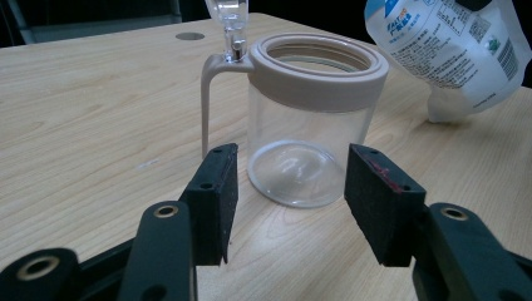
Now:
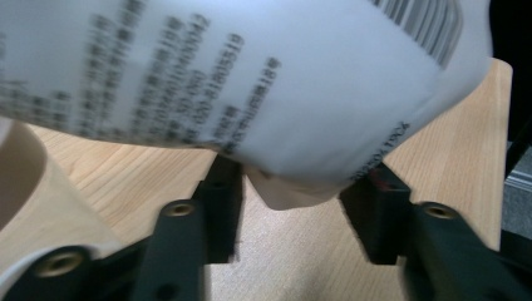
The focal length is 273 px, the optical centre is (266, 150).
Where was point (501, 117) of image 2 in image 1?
out of view
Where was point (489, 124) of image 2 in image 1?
out of view
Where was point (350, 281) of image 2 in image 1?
[477, 190]
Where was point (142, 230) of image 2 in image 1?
[331, 144]
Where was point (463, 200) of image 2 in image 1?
out of view
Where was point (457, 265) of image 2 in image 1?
on the gripper
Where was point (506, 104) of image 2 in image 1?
out of view
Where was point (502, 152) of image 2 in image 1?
out of view
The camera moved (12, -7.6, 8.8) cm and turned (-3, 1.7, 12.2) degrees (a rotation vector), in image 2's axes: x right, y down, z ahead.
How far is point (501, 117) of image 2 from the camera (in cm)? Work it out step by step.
In image 1: out of view, so can't triangulate
Depth ≈ 21.3 cm
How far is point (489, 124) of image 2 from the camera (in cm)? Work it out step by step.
In image 1: out of view, so can't triangulate
Depth ≈ 20.7 cm
